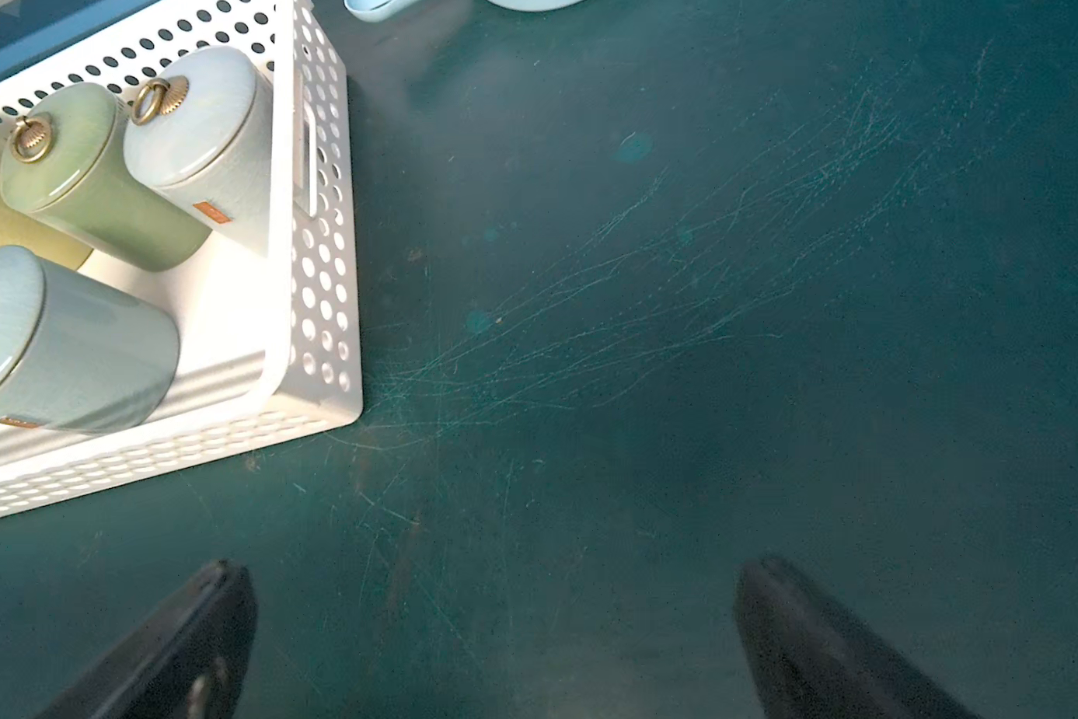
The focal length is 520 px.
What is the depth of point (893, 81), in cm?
25.6
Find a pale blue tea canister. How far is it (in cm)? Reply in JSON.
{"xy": [36, 348], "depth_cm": 25.4}
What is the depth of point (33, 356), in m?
0.254
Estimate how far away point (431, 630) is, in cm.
22.9
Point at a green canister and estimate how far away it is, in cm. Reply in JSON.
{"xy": [67, 179], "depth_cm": 28.5}
